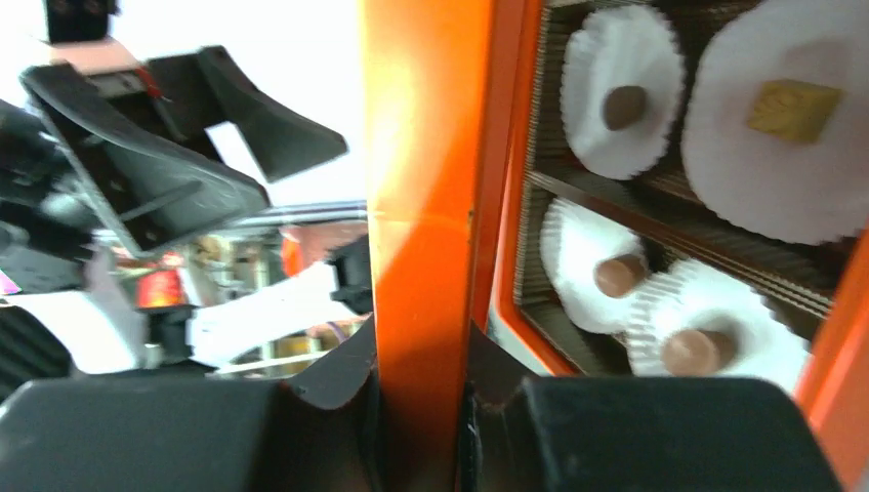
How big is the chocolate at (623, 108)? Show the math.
True span ≈ 2.4 cm
Edge pixels: (603, 108), (646, 108)
Span in the image = 646 - 603 = 43 px
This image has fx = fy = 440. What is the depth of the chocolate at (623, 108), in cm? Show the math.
Distance from the camera = focal length * true span / span in the image = 440 * 2.4 / 43 = 24.6 cm
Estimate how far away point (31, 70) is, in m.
0.205
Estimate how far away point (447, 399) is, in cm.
4.0
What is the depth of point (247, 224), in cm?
79.9
